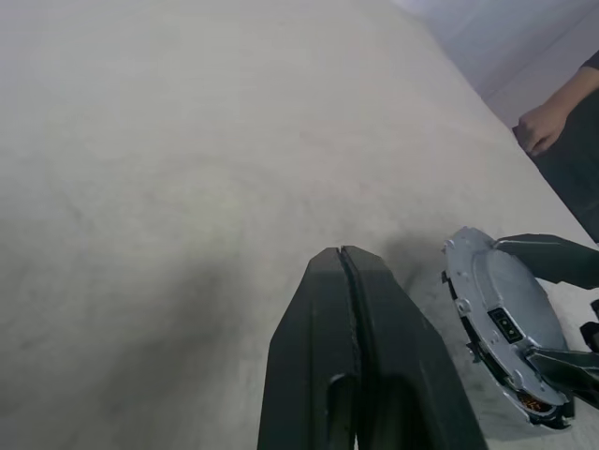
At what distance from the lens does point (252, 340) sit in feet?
0.44

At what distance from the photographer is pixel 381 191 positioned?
23.3 cm

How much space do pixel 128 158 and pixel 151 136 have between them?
0.02 meters

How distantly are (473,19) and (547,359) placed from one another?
0.95 m

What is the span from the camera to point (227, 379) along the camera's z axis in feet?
0.40

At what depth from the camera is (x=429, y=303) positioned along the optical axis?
171 millimetres

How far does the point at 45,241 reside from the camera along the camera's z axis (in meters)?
0.11

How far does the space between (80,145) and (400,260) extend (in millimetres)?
163

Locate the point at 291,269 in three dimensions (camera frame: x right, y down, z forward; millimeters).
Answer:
(-3, 18, 160)

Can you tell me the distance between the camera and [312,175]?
0.660ft

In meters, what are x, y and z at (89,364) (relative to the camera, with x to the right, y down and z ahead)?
(-0.059, 0.039, 0.103)

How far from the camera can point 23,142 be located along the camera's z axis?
0.13 meters

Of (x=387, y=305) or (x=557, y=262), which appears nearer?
(x=387, y=305)

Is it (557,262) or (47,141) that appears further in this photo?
(557,262)

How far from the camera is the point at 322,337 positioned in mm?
64

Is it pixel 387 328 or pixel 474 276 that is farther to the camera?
pixel 474 276

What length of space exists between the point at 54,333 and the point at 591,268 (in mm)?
260
